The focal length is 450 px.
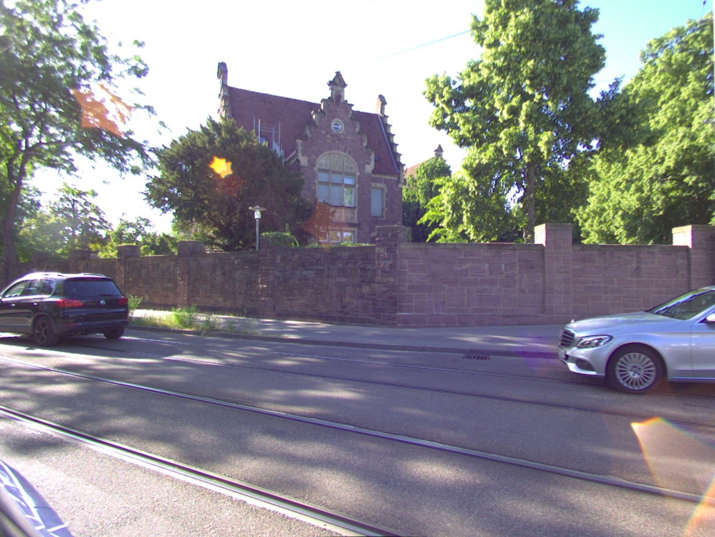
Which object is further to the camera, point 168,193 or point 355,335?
point 168,193

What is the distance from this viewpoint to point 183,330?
1269cm

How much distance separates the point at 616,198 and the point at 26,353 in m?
41.2

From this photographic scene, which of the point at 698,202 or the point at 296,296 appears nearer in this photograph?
the point at 296,296

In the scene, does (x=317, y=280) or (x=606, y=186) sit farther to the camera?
(x=606, y=186)

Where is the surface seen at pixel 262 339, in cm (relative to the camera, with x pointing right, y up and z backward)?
(-235, -172, -1117)

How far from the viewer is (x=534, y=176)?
19.2 meters

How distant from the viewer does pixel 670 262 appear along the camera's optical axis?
1199cm

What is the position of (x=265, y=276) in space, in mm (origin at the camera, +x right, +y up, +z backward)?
(-3102, -266, -15152)

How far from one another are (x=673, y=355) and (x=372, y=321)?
25.9 feet

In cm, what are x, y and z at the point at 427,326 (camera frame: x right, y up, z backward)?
(191, -151, -1200)

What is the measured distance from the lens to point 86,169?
23.4m

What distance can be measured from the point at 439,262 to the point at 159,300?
41.5 feet

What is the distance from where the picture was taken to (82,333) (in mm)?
9867

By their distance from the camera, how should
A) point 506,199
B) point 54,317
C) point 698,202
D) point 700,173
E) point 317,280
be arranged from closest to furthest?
point 54,317 → point 317,280 → point 506,199 → point 700,173 → point 698,202

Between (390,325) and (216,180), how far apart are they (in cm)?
1355

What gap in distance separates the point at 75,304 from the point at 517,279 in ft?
35.3

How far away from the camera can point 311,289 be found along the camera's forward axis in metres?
14.1

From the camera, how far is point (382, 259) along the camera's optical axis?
12455mm

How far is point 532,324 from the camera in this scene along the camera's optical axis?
11906 mm

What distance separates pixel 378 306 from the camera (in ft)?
40.9

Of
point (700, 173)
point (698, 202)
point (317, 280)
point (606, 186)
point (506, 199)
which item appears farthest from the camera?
point (606, 186)

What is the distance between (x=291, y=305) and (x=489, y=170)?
950 cm
